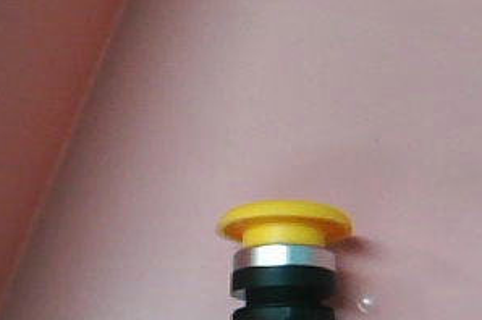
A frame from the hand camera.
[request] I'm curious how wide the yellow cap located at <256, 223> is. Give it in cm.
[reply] 1.1
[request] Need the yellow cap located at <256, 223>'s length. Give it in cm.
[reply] 3.7
